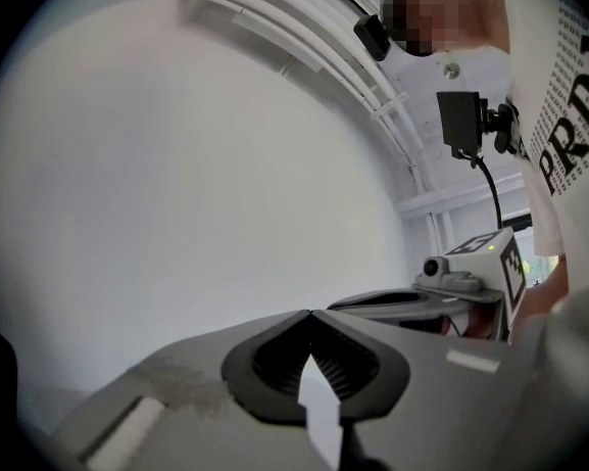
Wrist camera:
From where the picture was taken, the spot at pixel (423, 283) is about 4.8 in away.
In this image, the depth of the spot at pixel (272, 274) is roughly 25.4 in.
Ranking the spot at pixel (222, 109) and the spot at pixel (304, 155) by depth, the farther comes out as the spot at pixel (304, 155).
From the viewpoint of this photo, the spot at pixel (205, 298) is 19.2 in away.
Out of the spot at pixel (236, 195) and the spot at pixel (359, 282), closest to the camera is the spot at pixel (236, 195).
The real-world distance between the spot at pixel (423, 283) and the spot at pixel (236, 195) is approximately 26.0 in.
